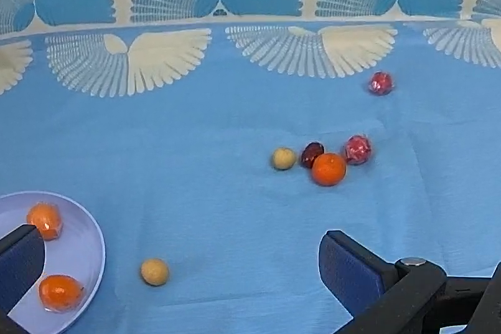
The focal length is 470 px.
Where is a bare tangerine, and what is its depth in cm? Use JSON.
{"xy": [329, 166], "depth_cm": 49.0}
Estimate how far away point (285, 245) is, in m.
0.448
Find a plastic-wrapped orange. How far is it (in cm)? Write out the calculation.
Location: (42, 211)
Opposite edges: (33, 205), (60, 233)
Size in pixels = √((60 - 33)² + (233 - 205)²) = 39 px
True size ≈ 4.2 cm
Distance from the camera = focal length · true size / size in pixels = 470 · 4.2 / 39 = 50.6 cm
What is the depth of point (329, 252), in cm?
12.8
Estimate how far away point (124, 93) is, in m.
0.676
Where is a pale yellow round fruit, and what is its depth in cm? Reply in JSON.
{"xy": [153, 270], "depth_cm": 42.8}
